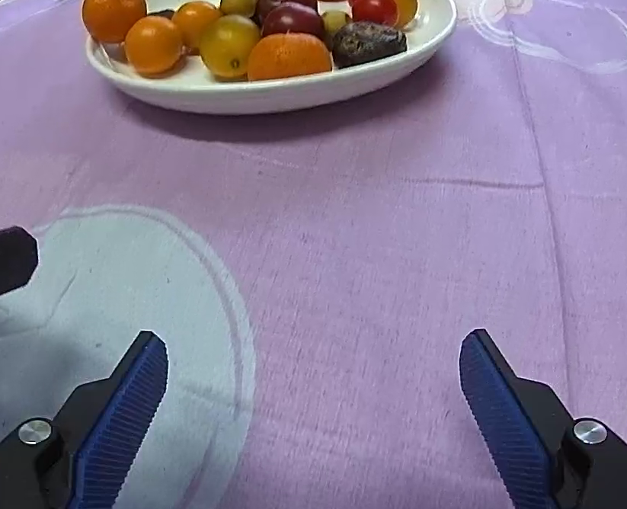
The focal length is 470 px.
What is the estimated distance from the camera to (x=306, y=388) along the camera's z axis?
151 mm

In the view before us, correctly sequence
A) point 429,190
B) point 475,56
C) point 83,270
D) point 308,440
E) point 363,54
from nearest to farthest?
point 308,440 → point 83,270 → point 429,190 → point 363,54 → point 475,56

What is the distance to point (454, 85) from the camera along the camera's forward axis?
0.263 meters

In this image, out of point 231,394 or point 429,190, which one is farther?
point 429,190

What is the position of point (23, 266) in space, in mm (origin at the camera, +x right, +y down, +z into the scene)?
(-87, 5, 122)

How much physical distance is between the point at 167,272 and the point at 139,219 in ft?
0.122

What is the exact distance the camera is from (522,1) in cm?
33.5

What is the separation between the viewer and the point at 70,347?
163 mm

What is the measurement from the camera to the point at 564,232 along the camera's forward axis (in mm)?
185

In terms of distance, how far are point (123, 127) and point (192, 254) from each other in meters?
0.114

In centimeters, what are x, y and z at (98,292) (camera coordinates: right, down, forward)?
(-8.9, 1.7, 18.0)

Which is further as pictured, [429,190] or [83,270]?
[429,190]

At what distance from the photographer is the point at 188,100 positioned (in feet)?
0.713

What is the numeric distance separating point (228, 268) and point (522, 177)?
143 millimetres

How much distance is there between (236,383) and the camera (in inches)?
6.04

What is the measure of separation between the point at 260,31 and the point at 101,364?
0.205m

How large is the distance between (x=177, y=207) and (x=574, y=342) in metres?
0.177

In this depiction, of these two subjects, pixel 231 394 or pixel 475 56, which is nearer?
pixel 231 394

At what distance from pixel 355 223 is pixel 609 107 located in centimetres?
18.6

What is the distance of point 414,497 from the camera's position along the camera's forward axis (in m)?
0.124

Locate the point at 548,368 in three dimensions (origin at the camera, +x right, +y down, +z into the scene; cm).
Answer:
(8.1, 4.1, 14.6)

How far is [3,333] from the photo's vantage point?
167 mm

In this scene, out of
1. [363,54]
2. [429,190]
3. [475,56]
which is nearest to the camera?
[429,190]
